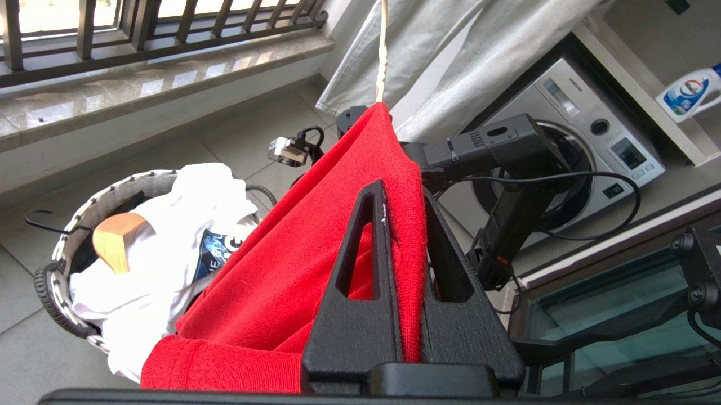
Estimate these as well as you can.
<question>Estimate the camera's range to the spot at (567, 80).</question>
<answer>around 132.2 cm</answer>
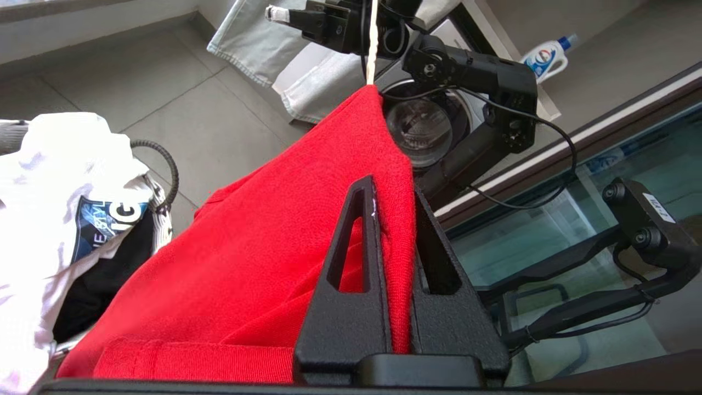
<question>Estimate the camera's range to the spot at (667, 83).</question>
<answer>around 132.3 cm</answer>
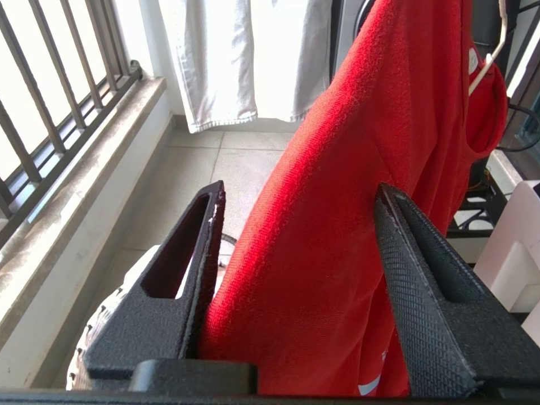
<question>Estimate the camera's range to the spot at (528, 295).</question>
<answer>around 44.8 cm</answer>
